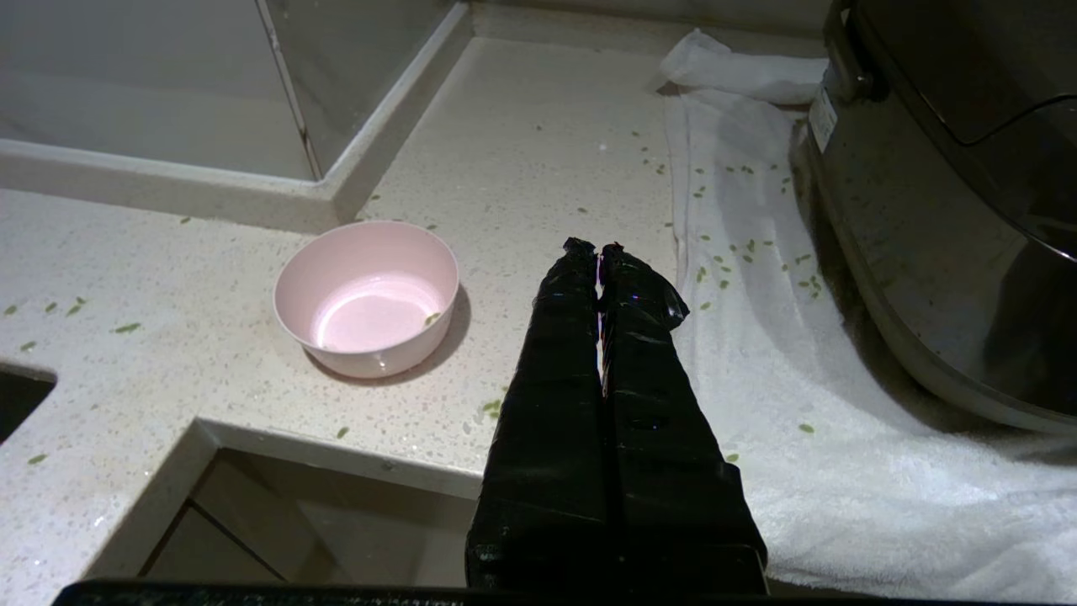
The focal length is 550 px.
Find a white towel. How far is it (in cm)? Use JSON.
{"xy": [914, 499], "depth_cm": 32.8}
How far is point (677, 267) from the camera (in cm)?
44.6
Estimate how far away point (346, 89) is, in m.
0.455
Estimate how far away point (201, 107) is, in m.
0.404
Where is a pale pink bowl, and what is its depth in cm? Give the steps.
Position in the image: (368, 283)
Edges: (312, 355), (431, 233)
Size in pixels = sqrt((431 - 312)^2 + (355 - 233)^2) = 170 px
True size: about 11.8 cm
Depth = focal length * true size / size in pixels = 550 * 11.8 / 170 = 38.2 cm
